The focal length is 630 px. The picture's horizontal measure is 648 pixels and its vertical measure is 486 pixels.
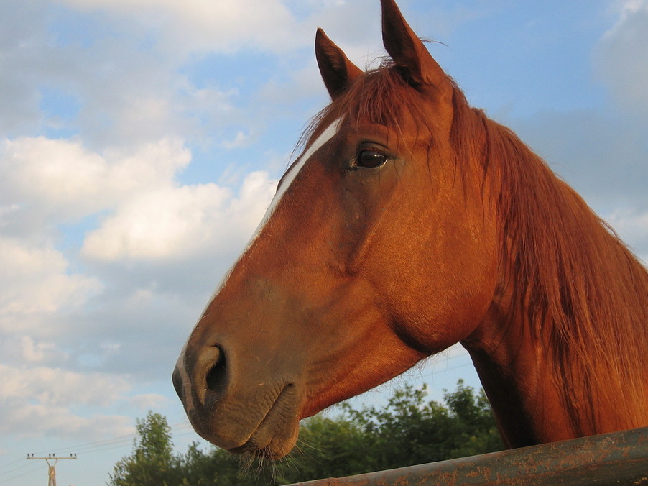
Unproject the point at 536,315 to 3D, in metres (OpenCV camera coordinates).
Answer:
(0.82, 0.28, 2.40)

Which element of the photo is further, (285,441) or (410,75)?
(410,75)

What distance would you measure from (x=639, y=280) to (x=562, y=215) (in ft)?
1.41

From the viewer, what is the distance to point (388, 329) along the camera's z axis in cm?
232

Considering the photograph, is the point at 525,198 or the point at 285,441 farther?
the point at 525,198

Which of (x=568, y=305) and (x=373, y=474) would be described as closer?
(x=373, y=474)

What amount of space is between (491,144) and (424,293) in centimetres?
75

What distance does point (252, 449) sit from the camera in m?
2.08

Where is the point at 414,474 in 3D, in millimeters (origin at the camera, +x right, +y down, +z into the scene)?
(270, 692, 1880)

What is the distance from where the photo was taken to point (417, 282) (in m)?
2.30

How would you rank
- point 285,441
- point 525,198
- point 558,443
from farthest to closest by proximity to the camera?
point 525,198
point 285,441
point 558,443

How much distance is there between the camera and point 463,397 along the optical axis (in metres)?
12.6

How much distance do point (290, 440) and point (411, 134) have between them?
1.24m

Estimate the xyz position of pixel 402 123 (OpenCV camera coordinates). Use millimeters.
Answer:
(312, -475, 2481)

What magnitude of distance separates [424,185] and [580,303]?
0.74 m

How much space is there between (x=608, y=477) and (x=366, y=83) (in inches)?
68.0

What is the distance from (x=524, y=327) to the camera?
7.89ft

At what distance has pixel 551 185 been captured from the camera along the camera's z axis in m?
2.60

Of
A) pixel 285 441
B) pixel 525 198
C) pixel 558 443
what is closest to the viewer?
pixel 558 443

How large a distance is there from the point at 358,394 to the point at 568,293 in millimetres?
892

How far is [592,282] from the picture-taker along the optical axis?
2398mm

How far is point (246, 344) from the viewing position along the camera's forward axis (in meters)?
2.10

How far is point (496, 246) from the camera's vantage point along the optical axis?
8.08ft
